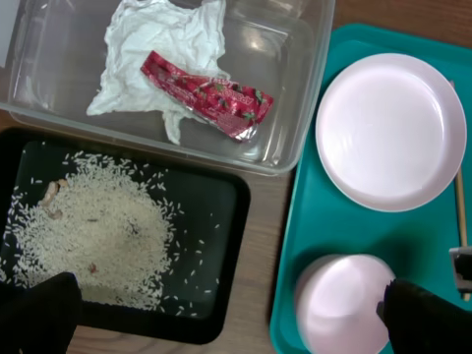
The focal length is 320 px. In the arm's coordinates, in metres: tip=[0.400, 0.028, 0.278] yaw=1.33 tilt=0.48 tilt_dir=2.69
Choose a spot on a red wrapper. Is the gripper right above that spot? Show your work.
Red wrapper: pixel (234, 106)
Where the gripper would land: (207, 209)
Gap right in the picture ≈ 0.027 m
Gap up in the picture ≈ 0.113 m
Picture right, in the arm's axes = (cos(yaw), sin(yaw)) = (cos(1.33), sin(1.33)) = (0.238, 0.971)
Picture up, in the arm's axes = (-sin(yaw), cos(yaw)) = (-0.971, 0.238)
Move = gap right × picture right + gap up × picture up = 0.027 × (0.238, 0.971) + 0.113 × (-0.971, 0.238) = (-0.103, 0.053) m
New position = tip + move = (0.400, 0.028) + (-0.103, 0.053) = (0.297, 0.081) m
Length of the move = √((-0.103)² + 0.053²) = 0.116 m
Lined up (within 0.02 m)? 0.116 ≥ 0.02, so no
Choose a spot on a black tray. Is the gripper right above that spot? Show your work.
Black tray: pixel (211, 193)
Where the gripper would land: (207, 209)
Gap right in the picture ≈ 0.005 m
Gap up in the picture ≈ 0.020 m
Picture right, in the arm's axes = (cos(yaw), sin(yaw)) = (cos(1.33), sin(1.33)) = (0.238, 0.971)
Picture up, in the arm's axes = (-sin(yaw), cos(yaw)) = (-0.971, 0.238)
Move = gap right × picture right + gap up × picture up = 0.005 × (0.238, 0.971) + 0.020 × (-0.971, 0.238) = (-0.018, 0.010) m
New position = tip + move = (0.400, 0.028) + (-0.018, 0.010) = (0.382, 0.038) m
Length of the move = √((-0.018)² + 0.010²) = 0.021 m
Lined up (within 0.02 m)? 0.021 ≥ 0.02, so no
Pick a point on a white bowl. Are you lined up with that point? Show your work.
White bowl: pixel (391, 124)
Where the gripper would land: (207, 209)
Gap right in the picture ≈ 0.225 m
Gap up in the picture ≈ 0.105 m
Picture right, in the arm's axes = (cos(yaw), sin(yaw)) = (cos(1.33), sin(1.33)) = (0.238, 0.971)
Picture up, in the arm's axes = (-sin(yaw), cos(yaw)) = (-0.971, 0.238)
Move = gap right × picture right + gap up × picture up = 0.225 × (0.238, 0.971) + 0.105 × (-0.971, 0.238) = (-0.048, 0.243) m
New position = tip + move = (0.400, 0.028) + (-0.048, 0.243) = (0.352, 0.271) m
Length of the move = √((-0.048)² + 0.243²) = 0.248 m
Lined up (within 0.02 m)? 0.248 ≥ 0.02, so no
